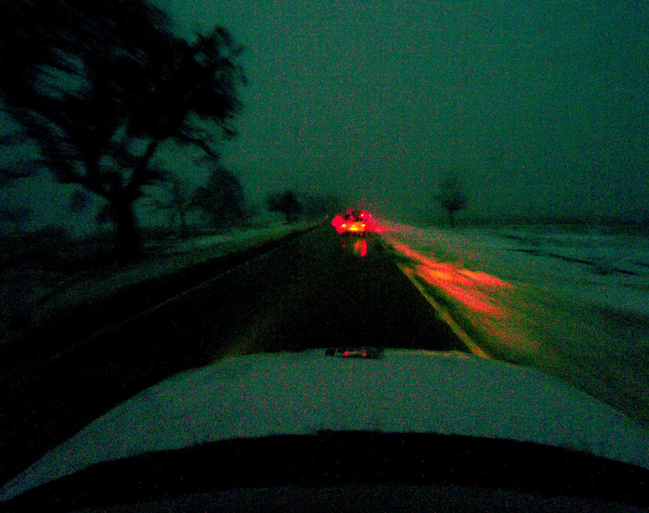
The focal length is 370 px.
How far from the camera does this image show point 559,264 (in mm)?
10530

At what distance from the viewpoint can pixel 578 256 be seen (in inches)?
510

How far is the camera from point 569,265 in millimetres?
10118

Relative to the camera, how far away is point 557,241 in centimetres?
1935

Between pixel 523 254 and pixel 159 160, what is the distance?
555 inches

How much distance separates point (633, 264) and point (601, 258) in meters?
1.67

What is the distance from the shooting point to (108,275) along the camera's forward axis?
9840 millimetres

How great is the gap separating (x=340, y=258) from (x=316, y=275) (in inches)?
136

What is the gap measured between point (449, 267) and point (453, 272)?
96 centimetres

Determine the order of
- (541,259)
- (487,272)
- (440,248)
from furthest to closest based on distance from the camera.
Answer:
(440,248) → (541,259) → (487,272)

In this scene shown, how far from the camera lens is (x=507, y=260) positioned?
11735 millimetres

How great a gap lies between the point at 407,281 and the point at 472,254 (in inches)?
252

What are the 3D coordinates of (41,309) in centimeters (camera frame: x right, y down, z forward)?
(-417, 74, 594)

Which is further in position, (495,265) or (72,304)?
(495,265)

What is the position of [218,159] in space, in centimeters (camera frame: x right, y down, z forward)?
(-485, -452, 1716)

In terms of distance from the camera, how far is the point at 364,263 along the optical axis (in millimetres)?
10725

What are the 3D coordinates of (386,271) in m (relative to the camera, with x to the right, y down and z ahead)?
(1.62, 0.35, 9.28)

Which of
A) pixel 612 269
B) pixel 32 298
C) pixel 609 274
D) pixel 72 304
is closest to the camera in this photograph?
pixel 72 304

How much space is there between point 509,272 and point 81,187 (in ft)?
41.4

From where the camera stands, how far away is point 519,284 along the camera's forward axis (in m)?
7.22

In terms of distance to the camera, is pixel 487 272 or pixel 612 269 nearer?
pixel 487 272

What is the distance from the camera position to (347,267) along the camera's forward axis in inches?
392

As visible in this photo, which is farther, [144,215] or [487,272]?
[144,215]
